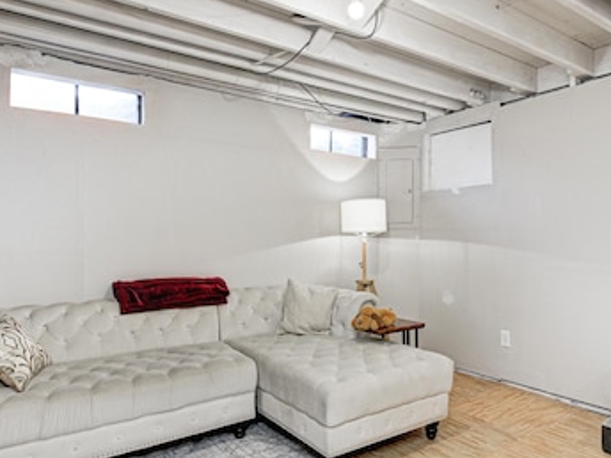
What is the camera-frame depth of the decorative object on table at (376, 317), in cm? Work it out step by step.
Edge pixels: (353, 317), (395, 324)
Actual span across the line of sight ~ 30.2 cm
Apparent span = sqrt((395 - 353)**2 + (324 - 317)**2) = 43 px
Focal length ~ 480 px
Distance = focal length * actual span / apparent span = 480 * 30.2 / 43 = 337.1 cm
